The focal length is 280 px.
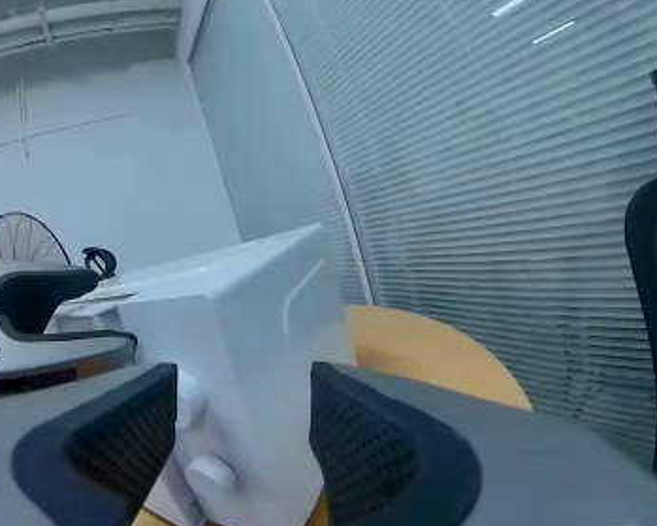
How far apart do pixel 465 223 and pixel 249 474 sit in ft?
2.377

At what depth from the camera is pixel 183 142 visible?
1814 mm

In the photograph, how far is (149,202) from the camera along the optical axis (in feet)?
5.544

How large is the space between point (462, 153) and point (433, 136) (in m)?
0.086

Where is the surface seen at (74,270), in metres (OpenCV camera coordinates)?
(-0.207, 0.014, 0.176)

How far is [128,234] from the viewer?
1.614 meters

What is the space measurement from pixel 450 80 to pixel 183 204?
5.912 ft

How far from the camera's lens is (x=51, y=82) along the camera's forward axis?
1.210m

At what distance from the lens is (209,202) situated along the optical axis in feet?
6.253

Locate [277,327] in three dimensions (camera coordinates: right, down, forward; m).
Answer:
(-0.038, 0.050, 0.219)

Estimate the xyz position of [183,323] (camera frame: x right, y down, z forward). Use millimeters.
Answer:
(-86, 40, 159)

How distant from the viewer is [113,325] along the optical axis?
17.2cm

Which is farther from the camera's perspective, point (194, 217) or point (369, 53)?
point (194, 217)

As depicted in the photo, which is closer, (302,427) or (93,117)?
(302,427)

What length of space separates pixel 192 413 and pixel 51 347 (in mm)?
98

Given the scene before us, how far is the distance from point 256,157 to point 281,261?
4.217 feet

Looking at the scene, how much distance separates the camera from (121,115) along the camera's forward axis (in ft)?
5.109

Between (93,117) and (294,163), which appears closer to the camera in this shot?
(294,163)

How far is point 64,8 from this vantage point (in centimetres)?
83.3

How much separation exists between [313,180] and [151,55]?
79.22 inches

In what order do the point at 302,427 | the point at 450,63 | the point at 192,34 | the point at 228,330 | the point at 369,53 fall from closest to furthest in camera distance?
the point at 228,330 → the point at 302,427 → the point at 450,63 → the point at 369,53 → the point at 192,34

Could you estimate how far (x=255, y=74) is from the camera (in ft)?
3.684

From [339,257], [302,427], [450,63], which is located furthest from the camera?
[339,257]
